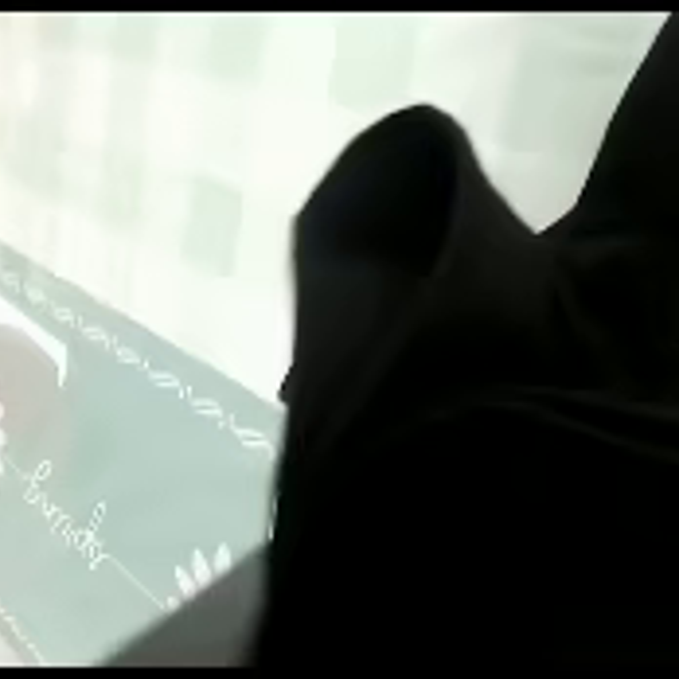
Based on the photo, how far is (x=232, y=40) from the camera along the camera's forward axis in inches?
15.28

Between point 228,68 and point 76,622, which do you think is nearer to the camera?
point 228,68

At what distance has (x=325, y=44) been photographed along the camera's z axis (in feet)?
1.13

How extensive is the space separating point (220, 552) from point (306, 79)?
0.722 ft

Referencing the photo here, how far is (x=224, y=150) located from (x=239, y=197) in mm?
24

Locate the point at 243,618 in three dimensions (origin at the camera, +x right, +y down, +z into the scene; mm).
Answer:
(-16, 47, 148)

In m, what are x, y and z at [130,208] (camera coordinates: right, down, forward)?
(-0.107, -0.067, 0.459)

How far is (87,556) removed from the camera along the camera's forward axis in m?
0.53

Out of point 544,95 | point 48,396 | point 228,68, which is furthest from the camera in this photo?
point 48,396

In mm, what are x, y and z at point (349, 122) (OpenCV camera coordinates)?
(3, -80, 338)

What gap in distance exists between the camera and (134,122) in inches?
17.71

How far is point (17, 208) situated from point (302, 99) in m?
0.28

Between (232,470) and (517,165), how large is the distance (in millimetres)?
202

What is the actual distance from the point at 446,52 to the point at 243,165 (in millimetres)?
116

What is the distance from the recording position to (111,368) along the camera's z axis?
48.9 cm

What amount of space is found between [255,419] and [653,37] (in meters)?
0.22

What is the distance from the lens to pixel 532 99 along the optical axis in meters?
0.28

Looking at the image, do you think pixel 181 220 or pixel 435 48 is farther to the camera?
pixel 181 220

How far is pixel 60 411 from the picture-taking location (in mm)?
541

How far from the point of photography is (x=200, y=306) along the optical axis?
41.9cm

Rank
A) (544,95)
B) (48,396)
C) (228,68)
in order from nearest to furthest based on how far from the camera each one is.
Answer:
(544,95) → (228,68) → (48,396)

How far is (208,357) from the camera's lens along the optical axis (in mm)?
418
